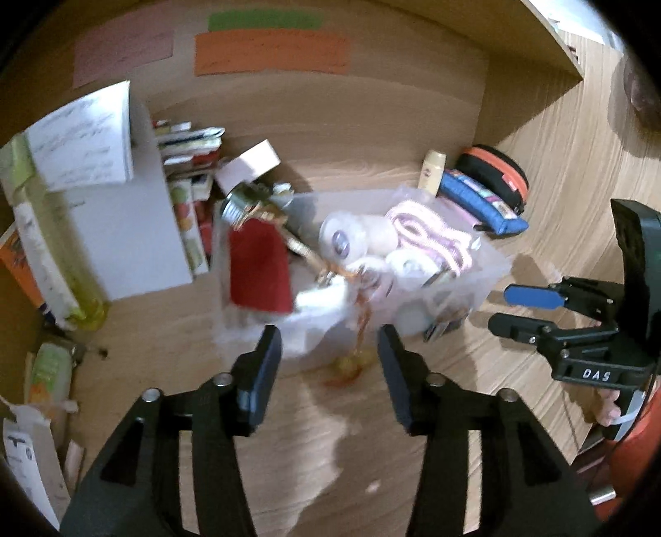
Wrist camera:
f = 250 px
Which is closer to where the photo was taken from, the spot at (498,389) or the spot at (278,448)? spot at (278,448)
What is the range offset of the spot at (198,98) behind the spot at (152,364) (centimeters)? Leave out the unit. 6.0
Estimate the camera's range to the spot at (384,108). [centimeters] Leave out the unit. 34.2
What's nearer the camera in this picture, the spot at (307,65) or the spot at (283,165)? spot at (307,65)
what is distance between the spot at (152,364) and the spot at (498,389)
[centimeters] Leave out the unit. 31.7
